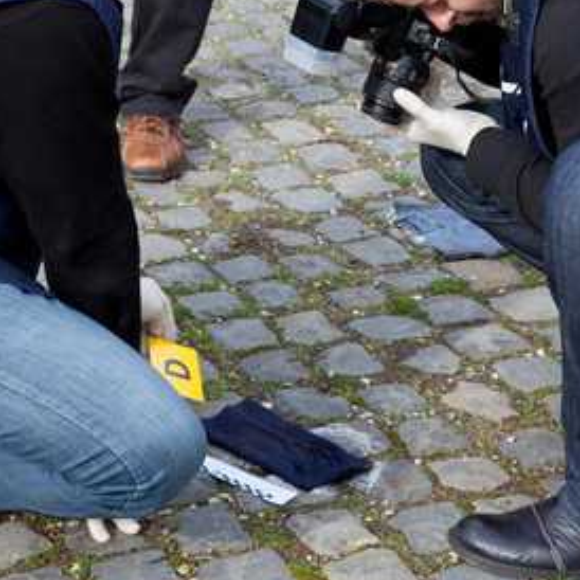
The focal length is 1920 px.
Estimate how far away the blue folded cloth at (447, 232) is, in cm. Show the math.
Opposite edges: (394, 200), (497, 257)
True size across the line of sight ≈ 27.9 cm
Size in the image = √((497 - 394)² + (257 - 200)²) = 118 px
Depth = focal length · true size / size in the image = 1920 · 27.9 / 118 = 454.0 cm
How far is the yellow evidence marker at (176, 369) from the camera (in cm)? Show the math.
Opposite edges: (147, 338), (205, 401)
True size across the line of sight ≈ 14.9 cm
Size in the image = √((205 - 147)² + (401 - 338)²) = 86 px
Depth = focal length · true size / size in the image = 1920 · 14.9 / 86 = 332.7 cm
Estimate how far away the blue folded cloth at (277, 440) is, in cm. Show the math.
Opposite edges: (214, 412), (349, 480)
True size across the line of sight ≈ 28.0 cm
Size in the image = √((349 - 214)² + (480 - 412)²) = 151 px
Depth = focal length · true size / size in the image = 1920 · 28.0 / 151 = 356.0 cm
